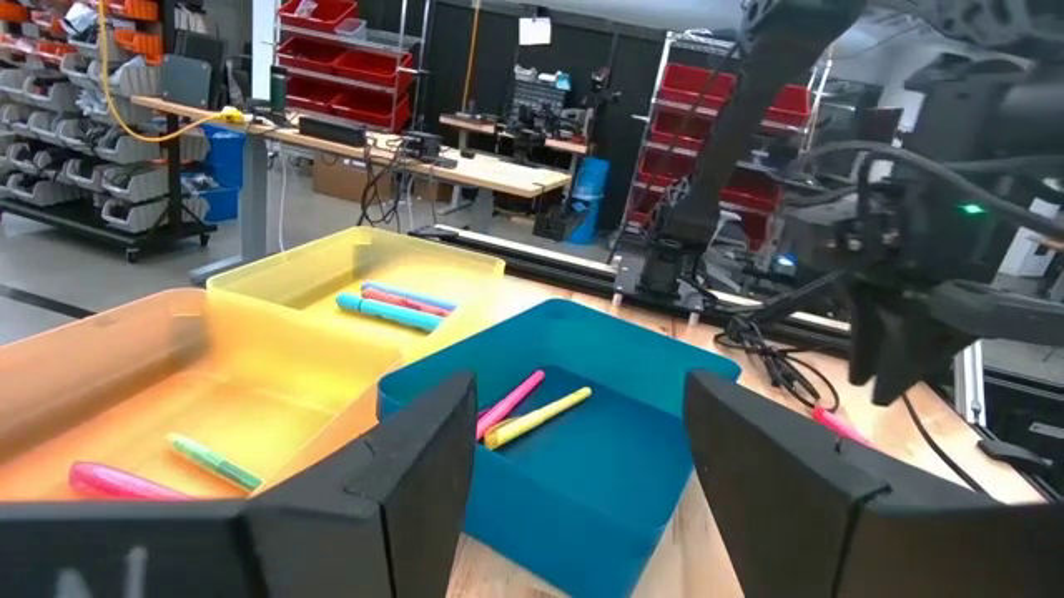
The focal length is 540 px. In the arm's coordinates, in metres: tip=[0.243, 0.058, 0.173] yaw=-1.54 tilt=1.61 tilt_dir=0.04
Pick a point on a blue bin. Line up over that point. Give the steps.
Blue bin: at (532, 404)
Going straight down, the gripper lands: below the picture
Gap right in the picture ≈ 0.018 m
Gap up in the picture ≈ 0.319 m
Picture right, in the arm's axes = (cos(yaw), sin(yaw)) = (cos(-1.54), sin(-1.54)) = (0.031, -1.000)
Picture up, in the arm's axes = (-sin(yaw), cos(yaw)) = (1.000, 0.031)
Move = gap right × picture right + gap up × picture up = 0.018 × (0.031, -1.000) + 0.319 × (1.000, 0.031) = (0.320, -0.008) m
Target = tip + move = (0.243, 0.058) + (0.320, -0.008) = (0.563, 0.050) m
Length of the move = √(0.320² + (-0.008)²) = 0.320 m
Lined up before the move (within 0.02 m)? 0.320 ≥ 0.02, so no
